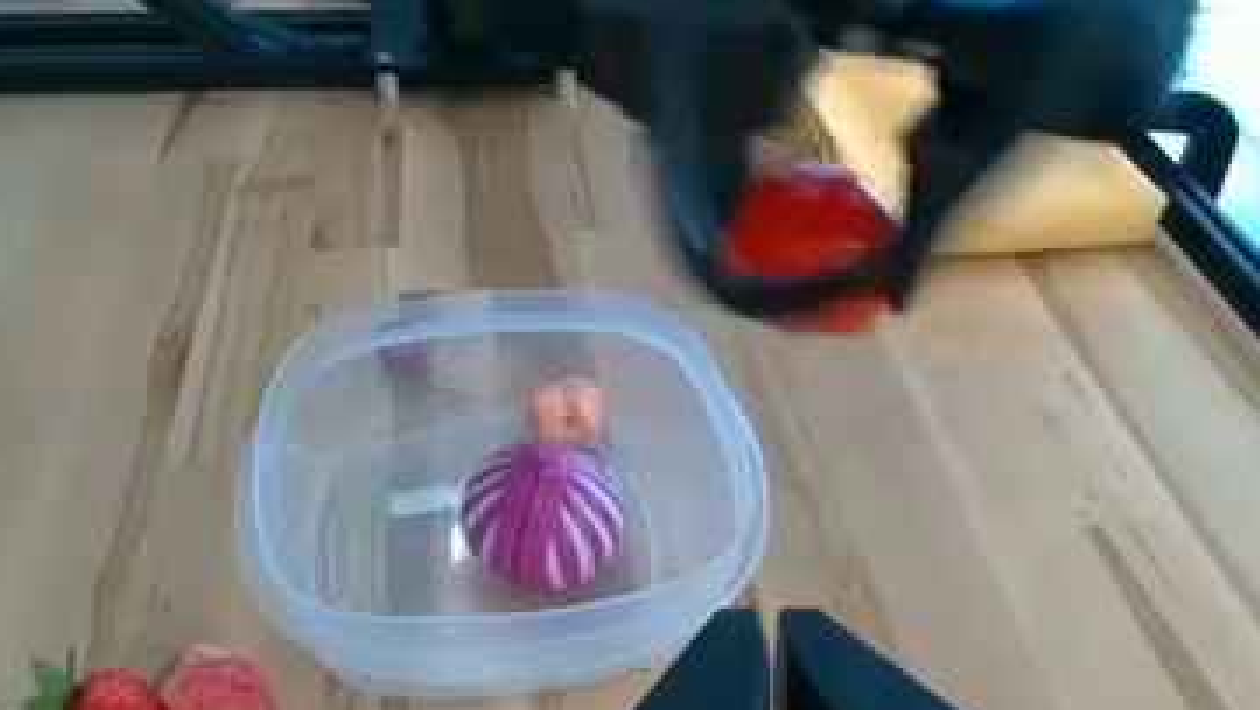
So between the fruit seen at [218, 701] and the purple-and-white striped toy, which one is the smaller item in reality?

the fruit

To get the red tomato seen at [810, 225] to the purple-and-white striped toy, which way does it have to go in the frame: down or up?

down

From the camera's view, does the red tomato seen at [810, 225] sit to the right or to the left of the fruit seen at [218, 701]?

right

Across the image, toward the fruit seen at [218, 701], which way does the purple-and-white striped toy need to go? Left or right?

left

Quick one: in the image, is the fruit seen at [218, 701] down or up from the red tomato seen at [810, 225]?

down

